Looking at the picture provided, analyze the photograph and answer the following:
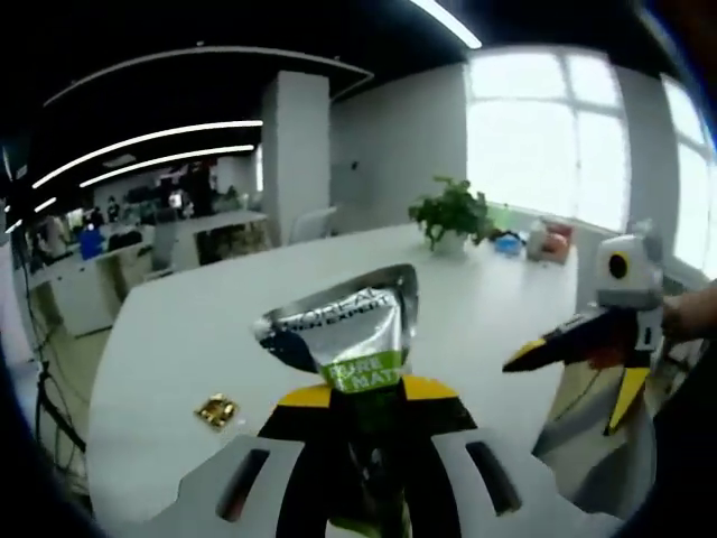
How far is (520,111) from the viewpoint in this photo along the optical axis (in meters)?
1.58

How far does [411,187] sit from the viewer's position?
2.80 meters

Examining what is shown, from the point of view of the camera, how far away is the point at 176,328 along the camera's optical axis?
0.46 m

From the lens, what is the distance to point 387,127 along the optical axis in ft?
9.22

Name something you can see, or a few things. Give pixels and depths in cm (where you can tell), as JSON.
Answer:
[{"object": "sachet", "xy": [348, 336], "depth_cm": 9.7}, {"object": "windows", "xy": [560, 135]}]

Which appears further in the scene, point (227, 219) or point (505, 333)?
point (227, 219)

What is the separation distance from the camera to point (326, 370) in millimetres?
93

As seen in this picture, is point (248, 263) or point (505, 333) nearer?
point (505, 333)

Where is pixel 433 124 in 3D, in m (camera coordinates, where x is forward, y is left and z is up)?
(2.351, -0.809, 1.678)

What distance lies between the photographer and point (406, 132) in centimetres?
263.6

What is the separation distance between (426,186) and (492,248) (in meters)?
1.76

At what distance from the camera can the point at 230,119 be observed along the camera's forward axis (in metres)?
3.62

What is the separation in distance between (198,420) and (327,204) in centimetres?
316.2

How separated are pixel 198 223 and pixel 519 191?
11.305 feet

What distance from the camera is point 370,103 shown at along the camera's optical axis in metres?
2.90

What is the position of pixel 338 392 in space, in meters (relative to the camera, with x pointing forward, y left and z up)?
(0.089, 0.010, -0.052)

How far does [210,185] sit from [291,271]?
3.51 meters

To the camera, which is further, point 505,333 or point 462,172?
point 462,172
